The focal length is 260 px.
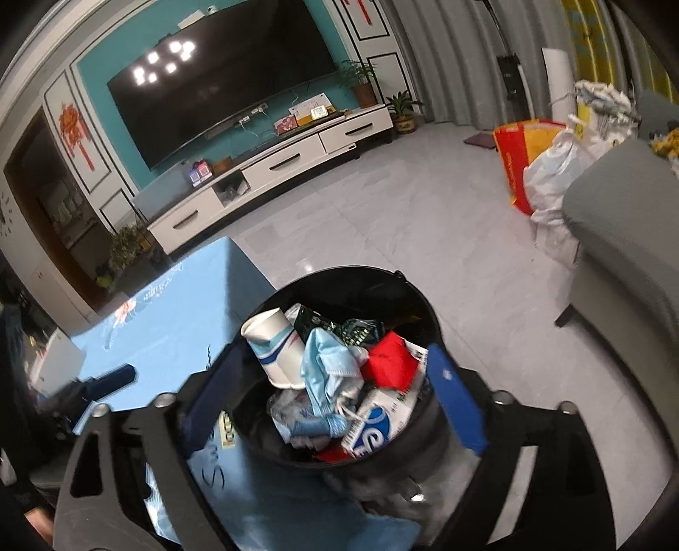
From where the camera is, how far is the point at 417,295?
23.4 cm

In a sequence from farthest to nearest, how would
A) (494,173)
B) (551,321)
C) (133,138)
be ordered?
(133,138) → (494,173) → (551,321)

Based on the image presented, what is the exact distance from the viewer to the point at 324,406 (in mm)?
233

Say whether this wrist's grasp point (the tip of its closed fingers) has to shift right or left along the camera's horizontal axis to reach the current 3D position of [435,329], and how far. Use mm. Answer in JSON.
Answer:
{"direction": "right", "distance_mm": 80}

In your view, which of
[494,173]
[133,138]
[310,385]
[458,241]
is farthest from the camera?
[133,138]

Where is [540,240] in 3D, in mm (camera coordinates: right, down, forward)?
(672, -115, 660)

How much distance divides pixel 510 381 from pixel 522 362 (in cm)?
6.1

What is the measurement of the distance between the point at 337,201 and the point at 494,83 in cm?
146.8

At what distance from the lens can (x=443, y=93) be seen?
1.742 m

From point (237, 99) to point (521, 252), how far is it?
2006 millimetres

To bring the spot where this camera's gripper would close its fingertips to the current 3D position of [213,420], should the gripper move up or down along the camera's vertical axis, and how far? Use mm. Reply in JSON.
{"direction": "down", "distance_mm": 20}

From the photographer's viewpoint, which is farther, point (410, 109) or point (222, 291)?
point (410, 109)

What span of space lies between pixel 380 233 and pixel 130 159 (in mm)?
2023

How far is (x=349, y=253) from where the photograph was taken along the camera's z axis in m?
1.049

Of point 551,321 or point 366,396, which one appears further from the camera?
point 551,321

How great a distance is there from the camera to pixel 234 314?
34.7cm

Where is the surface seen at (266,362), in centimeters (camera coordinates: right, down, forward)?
(-8.1, 10.0, 28.3)

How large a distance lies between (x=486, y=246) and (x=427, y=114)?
1.931m

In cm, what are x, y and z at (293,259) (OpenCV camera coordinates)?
(-19.4, -7.4, 117.3)

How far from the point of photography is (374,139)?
1.943m

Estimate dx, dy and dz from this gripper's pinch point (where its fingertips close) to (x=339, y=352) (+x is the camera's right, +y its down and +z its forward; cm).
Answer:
(0.2, 3.1, 9.4)

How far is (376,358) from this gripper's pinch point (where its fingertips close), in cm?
11.8

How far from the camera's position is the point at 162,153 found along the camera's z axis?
1.520 m

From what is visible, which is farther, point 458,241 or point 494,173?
point 494,173

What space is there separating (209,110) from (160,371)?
1944mm

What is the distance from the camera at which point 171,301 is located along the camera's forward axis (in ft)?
1.411

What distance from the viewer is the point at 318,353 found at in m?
0.234
